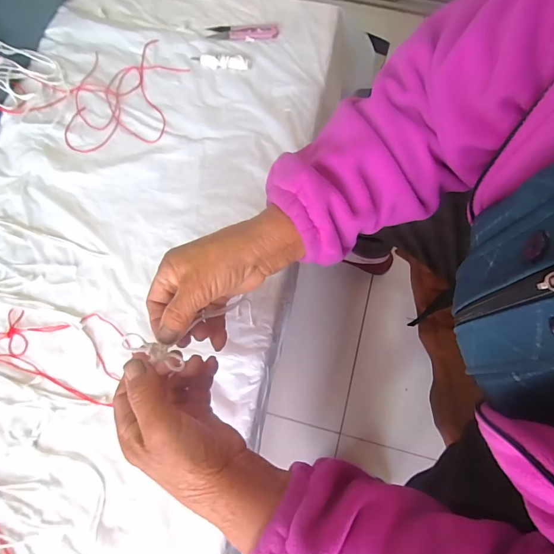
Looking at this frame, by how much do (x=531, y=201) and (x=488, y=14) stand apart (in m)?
0.155

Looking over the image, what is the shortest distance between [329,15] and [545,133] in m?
0.457

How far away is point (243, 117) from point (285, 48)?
13.1 centimetres

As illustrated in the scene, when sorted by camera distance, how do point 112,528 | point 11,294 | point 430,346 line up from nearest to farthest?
1. point 112,528
2. point 11,294
3. point 430,346

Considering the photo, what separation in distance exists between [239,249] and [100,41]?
0.452 meters

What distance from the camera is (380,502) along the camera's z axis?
0.782 feet

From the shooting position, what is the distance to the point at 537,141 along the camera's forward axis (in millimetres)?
186

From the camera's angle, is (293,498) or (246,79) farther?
(246,79)

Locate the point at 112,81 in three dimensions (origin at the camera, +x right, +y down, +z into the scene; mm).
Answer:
(-229, -276, 507)

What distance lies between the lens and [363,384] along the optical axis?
767 mm

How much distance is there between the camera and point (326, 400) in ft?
2.507

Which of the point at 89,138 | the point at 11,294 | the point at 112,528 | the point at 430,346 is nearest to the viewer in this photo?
the point at 112,528

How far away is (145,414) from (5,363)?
0.255m

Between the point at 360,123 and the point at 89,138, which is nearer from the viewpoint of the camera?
the point at 360,123

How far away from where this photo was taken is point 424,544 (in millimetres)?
227

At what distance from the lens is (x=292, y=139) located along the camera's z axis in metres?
0.458

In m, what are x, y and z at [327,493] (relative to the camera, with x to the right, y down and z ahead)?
(0.036, 0.147, 0.242)

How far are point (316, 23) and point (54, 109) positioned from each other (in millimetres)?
385

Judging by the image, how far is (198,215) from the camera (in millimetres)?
435

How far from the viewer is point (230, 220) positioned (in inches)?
16.82

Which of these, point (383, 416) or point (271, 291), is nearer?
point (271, 291)

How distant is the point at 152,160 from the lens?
458mm

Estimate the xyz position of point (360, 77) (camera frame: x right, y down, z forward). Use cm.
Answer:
(15.4, -36.1, 62.0)
